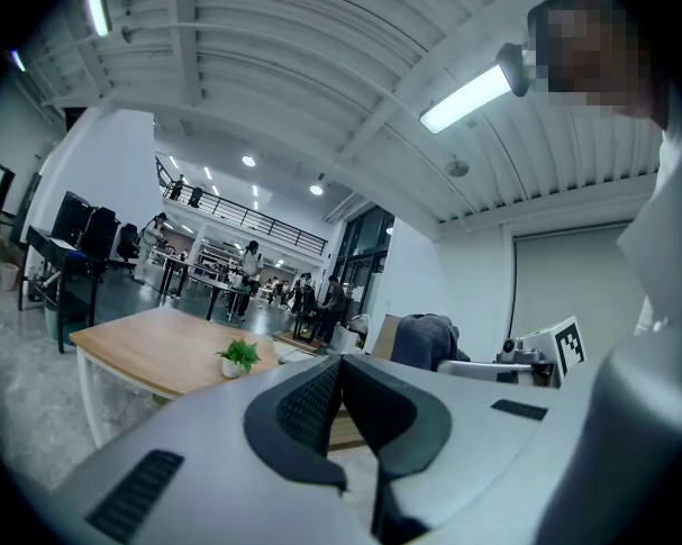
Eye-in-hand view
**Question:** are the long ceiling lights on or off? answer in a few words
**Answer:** they're switched on

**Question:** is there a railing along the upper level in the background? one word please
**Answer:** yes

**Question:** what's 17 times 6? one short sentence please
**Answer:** 17 times 6 is 102.

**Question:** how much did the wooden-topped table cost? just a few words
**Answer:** can't tell from the photo

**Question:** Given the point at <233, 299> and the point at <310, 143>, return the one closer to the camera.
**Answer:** The point at <310, 143> is closest.

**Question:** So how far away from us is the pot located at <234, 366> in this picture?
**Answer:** Looks like 0.64 m.

